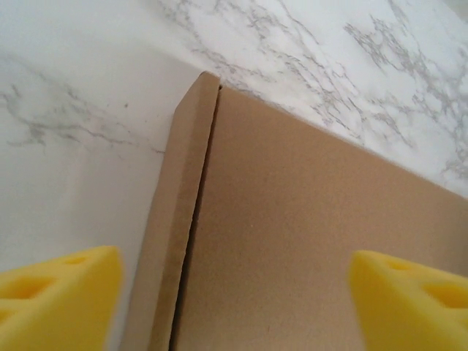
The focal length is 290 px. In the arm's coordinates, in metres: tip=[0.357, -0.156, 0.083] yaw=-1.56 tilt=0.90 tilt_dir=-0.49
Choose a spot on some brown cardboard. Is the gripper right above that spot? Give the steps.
Brown cardboard: at (153, 299)
Spot straight below the gripper: (202, 259)
Offset right in the picture ~ -0.017 m
Offset up in the picture ~ -0.015 m
Picture right, in the arm's axes = (cos(yaw), sin(yaw)) = (cos(-1.56), sin(-1.56)) = (0.011, -1.000)
Picture up, in the arm's axes = (-sin(yaw), cos(yaw)) = (1.000, 0.011)
Move = offset right * picture right + offset up * picture up = -0.017 * (0.011, -1.000) + (-0.015) * (1.000, 0.011) = (-0.015, 0.017) m
New position = tip + move = (0.357, -0.156) + (-0.015, 0.017) = (0.342, -0.139) m
Distance to move = sqrt((-0.015)**2 + 0.017**2) = 0.023 m
Lined up (within 0.02 m)? 0.023 >= 0.02, so no
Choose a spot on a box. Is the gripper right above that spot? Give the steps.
Box: at (268, 200)
Spot straight below the gripper: (202, 259)
Offset right in the picture ~ 0.036 m
Offset up in the picture ~ 0.028 m
Picture right, in the arm's axes = (cos(yaw), sin(yaw)) = (cos(-1.56), sin(-1.56)) = (0.011, -1.000)
Picture up, in the arm's axes = (-sin(yaw), cos(yaw)) = (1.000, 0.011)
Move = offset right * picture right + offset up * picture up = 0.036 * (0.011, -1.000) + 0.028 * (1.000, 0.011) = (0.028, -0.036) m
New position = tip + move = (0.357, -0.156) + (0.028, -0.036) = (0.385, -0.192) m
Distance to move = sqrt(0.028**2 + (-0.036)**2) = 0.046 m
Lined up (within 0.02 m)? 0.046 >= 0.02, so no
